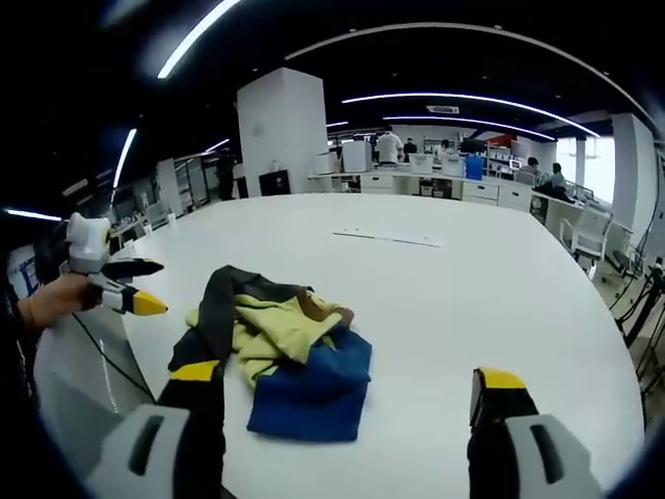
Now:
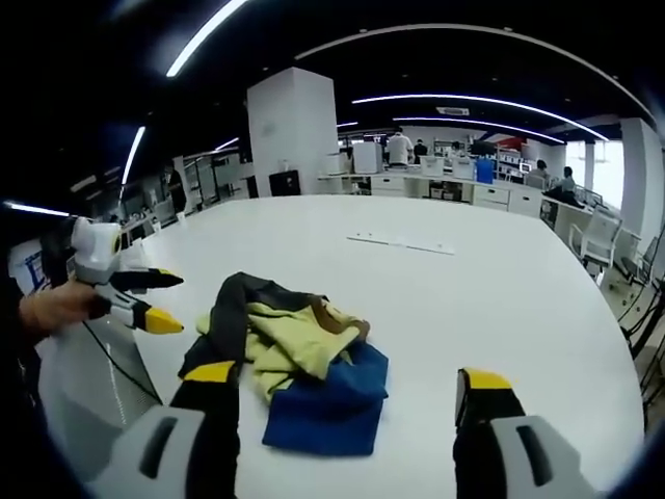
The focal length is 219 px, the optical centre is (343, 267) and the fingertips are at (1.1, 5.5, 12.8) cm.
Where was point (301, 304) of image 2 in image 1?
[287, 295]
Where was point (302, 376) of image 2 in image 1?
[286, 362]
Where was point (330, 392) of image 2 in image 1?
[313, 376]
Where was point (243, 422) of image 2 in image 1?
[229, 418]
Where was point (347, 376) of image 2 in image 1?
[330, 361]
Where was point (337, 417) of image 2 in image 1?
[319, 401]
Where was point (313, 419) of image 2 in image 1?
[296, 404]
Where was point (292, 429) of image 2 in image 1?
[276, 415]
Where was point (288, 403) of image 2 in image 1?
[272, 389]
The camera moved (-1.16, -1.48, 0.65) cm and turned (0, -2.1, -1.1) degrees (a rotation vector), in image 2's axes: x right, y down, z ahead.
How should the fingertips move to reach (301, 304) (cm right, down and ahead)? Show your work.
In image 1: (287, 295)
Lens distortion: small
Corrected for the turn = (287, 295) rotated by (0, 2.1, 1.1) degrees = (295, 294)
Disparity in y = 294 - 304 = -10 px
Pixels from centre = 294 - 267 = 27 px
Depth = (focal length · move down - pixels from centre · move ahead) / disparity = (219 · (-1.48) - 27 · 0.65) / (-10) = (-324.12 - 17.55) / (-10) = -341.67 / (-10) = 34.2 cm
Right of the camera = (x - centre x) · depth / focal length = (301 - 343) · 34.2 / 219 = -6.6 cm
Down from the camera = (y - centre y) · depth / focal length = (304 - 267) · 34.2 / 219 = 5.8 cm
Offset = (right, down, depth) - fingertips = (-6.6, 5.8, 34.2) - (1.1, 5.5, 12.8) = (-7.7, 0.3, 21.4) cm
Between the fingers? no
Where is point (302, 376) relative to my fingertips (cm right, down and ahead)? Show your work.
In image 1: (286, 362)
Lens distortion: too large to triangulate
Depth ≈ 20.9 cm
Right of the camera ≈ -4.3 cm
Down from the camera ≈ 11.6 cm
Offset = (right, down, depth) - fingertips = (-4.3, 11.6, 20.9) - (1.1, 5.5, 12.8) = (-5.4, 6.1, 8.1) cm
Between the fingers? no
